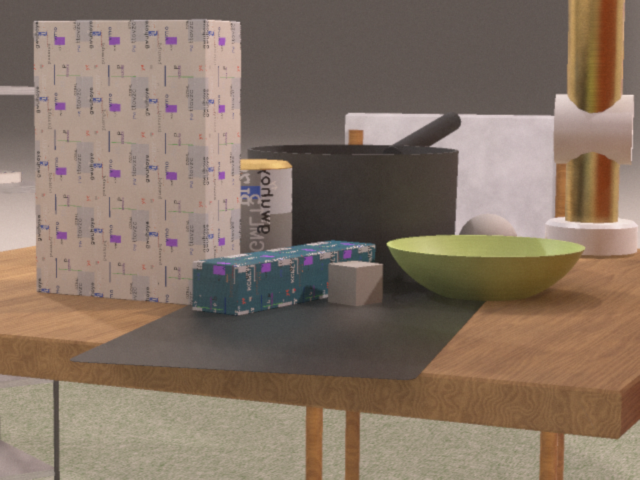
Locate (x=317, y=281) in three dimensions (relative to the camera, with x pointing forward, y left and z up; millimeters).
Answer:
(1272, 2, -34)

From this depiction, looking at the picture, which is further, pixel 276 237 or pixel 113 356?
pixel 276 237

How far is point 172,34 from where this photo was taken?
48.10 inches

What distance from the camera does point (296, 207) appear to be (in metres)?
1.38

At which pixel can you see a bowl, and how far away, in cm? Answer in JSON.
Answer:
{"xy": [485, 270], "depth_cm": 123.7}

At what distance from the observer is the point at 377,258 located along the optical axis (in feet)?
4.52

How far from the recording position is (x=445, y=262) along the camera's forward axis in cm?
124.3

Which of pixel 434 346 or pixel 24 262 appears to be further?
pixel 24 262

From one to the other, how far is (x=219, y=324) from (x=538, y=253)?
0.35m

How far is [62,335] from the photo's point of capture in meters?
1.09

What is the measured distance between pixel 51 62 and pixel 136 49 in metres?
0.08

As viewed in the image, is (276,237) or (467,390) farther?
(276,237)

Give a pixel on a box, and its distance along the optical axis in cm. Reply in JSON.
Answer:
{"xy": [270, 277], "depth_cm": 121.7}

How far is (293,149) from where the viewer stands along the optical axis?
1539 millimetres

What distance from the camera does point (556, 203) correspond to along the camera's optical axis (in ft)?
9.11

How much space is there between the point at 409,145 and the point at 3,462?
62.60 inches

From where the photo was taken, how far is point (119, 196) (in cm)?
125.8

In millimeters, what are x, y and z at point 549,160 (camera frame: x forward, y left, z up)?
(2779, -414, 143)

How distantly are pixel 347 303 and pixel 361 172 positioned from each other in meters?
0.16
